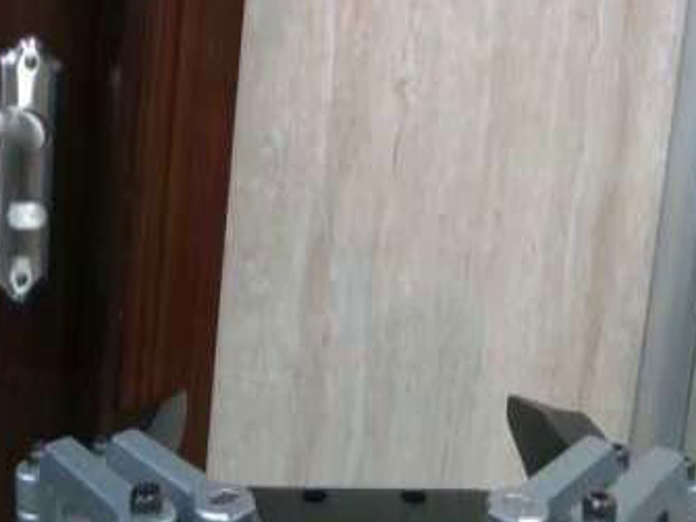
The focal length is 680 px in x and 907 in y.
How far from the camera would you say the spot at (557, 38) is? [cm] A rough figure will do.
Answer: 60 centimeters.
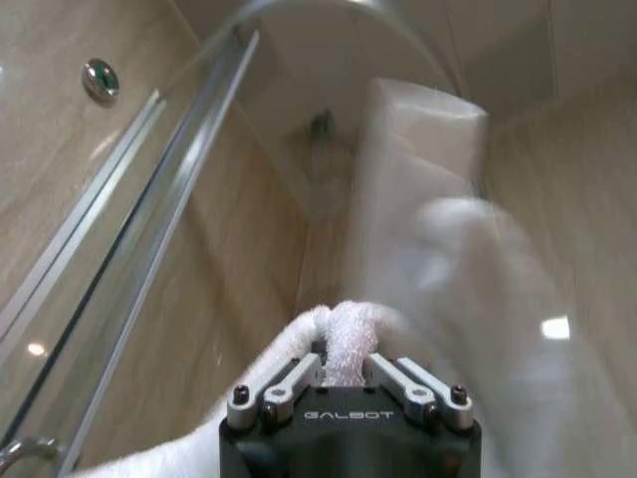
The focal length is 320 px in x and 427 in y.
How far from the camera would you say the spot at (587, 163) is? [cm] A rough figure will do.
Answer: 109 centimeters.
